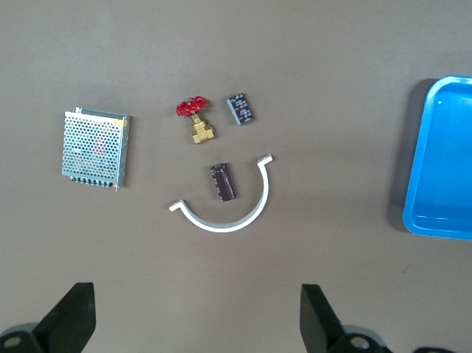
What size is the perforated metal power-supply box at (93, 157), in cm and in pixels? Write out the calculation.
Real size ≈ 12.7 cm
Opposite edges: (91, 184), (98, 110)
Size in pixels = √((98 - 91)² + (184 - 110)²) = 74 px
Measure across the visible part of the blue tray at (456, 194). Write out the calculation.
Real size ≈ 26.4 cm
Opposite edges: (453, 238), (466, 77)
Size in pixels = √((466 - 453)² + (238 - 77)²) = 162 px
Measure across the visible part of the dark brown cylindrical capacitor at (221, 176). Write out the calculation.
Real size ≈ 6.4 cm
Opposite edges: (218, 164), (227, 199)
Size in pixels = √((227 - 218)² + (199 - 164)²) = 36 px
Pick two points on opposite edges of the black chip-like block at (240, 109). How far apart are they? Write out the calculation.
Real size ≈ 4.7 cm
Opposite edges: (234, 96), (247, 122)
Size in pixels = √((247 - 234)² + (122 - 96)²) = 29 px
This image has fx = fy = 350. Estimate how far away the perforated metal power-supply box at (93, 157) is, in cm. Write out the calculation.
Depth = focal length · real size / size in pixels = 350 · 12.7 / 74 = 60.1 cm
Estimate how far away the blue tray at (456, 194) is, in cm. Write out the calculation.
Depth = focal length · real size / size in pixels = 350 · 26.4 / 162 = 57.0 cm
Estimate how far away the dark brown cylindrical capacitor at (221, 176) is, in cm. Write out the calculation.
Depth = focal length · real size / size in pixels = 350 · 6.4 / 36 = 62.2 cm
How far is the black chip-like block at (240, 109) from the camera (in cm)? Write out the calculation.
Depth = focal length · real size / size in pixels = 350 · 4.7 / 29 = 56.7 cm
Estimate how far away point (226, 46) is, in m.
0.577
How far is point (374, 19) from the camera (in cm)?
55.6
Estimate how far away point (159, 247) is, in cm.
65.4
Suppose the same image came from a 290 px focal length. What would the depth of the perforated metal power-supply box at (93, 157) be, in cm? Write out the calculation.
Depth = focal length · real size / size in pixels = 290 · 12.7 / 74 = 49.8 cm
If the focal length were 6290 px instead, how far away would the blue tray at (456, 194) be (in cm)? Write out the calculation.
Depth = focal length · real size / size in pixels = 6290 · 26.4 / 162 = 1025.0 cm
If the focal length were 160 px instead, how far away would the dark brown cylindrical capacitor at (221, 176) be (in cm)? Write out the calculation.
Depth = focal length · real size / size in pixels = 160 · 6.4 / 36 = 28.4 cm
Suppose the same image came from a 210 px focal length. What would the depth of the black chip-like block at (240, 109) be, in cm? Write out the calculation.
Depth = focal length · real size / size in pixels = 210 · 4.7 / 29 = 34.0 cm
